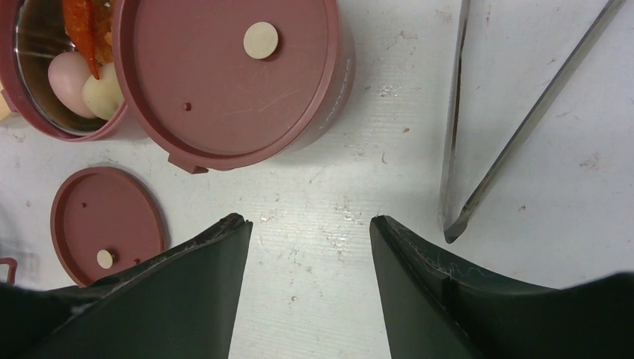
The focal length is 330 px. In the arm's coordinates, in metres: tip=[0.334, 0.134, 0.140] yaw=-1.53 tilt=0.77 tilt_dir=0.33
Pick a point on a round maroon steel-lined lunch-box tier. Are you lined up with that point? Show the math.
Round maroon steel-lined lunch-box tier: pixel (236, 86)
Where the gripper would land if lowered vertically: (352, 178)
Error right in the image ~ -0.056 m
Error up in the image ~ 0.066 m
Image right, in the arm's axes = (cos(yaw), sin(yaw)) = (cos(-1.53), sin(-1.53)) = (0.041, -0.999)
Image up, in the arm's axes = (-sin(yaw), cos(yaw)) = (0.999, 0.041)
Move = error right * image right + error up * image up = -0.056 * (0.041, -0.999) + 0.066 * (0.999, 0.041) = (0.064, 0.059) m
Goal = tip + move = (0.334, 0.134) + (0.064, 0.059) = (0.398, 0.193) m
Distance to move = sqrt(0.064**2 + 0.059**2) = 0.087 m
Lined up (within 0.02 m)? 0.087 >= 0.02, so no
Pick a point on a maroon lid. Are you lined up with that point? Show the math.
Maroon lid: pixel (225, 105)
Where the gripper would land if lowered vertically: (352, 178)
Error right in the image ~ -0.065 m
Error up in the image ~ 0.056 m
Image right, in the arm's axes = (cos(yaw), sin(yaw)) = (cos(-1.53), sin(-1.53)) = (0.041, -0.999)
Image up, in the arm's axes = (-sin(yaw), cos(yaw)) = (0.999, 0.041)
Move = error right * image right + error up * image up = -0.065 * (0.041, -0.999) + 0.056 * (0.999, 0.041) = (0.053, 0.067) m
Goal = tip + move = (0.334, 0.134) + (0.053, 0.067) = (0.387, 0.201) m
Distance to move = sqrt(0.053**2 + 0.067**2) = 0.085 m
Lined up (within 0.02 m)? 0.085 >= 0.02, so no
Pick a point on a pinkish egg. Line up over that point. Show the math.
Pinkish egg: pixel (69, 71)
Where the gripper would land if lowered vertically: (352, 178)
Error right in the image ~ -0.241 m
Error up in the image ~ 0.092 m
Image right, in the arm's axes = (cos(yaw), sin(yaw)) = (cos(-1.53), sin(-1.53)) = (0.041, -0.999)
Image up, in the arm's axes = (-sin(yaw), cos(yaw)) = (0.999, 0.041)
Move = error right * image right + error up * image up = -0.241 * (0.041, -0.999) + 0.092 * (0.999, 0.041) = (0.082, 0.245) m
Goal = tip + move = (0.334, 0.134) + (0.082, 0.245) = (0.416, 0.379) m
Distance to move = sqrt(0.082**2 + 0.245**2) = 0.258 m
Lined up already (within 0.02 m)? 0.258 >= 0.02, so no
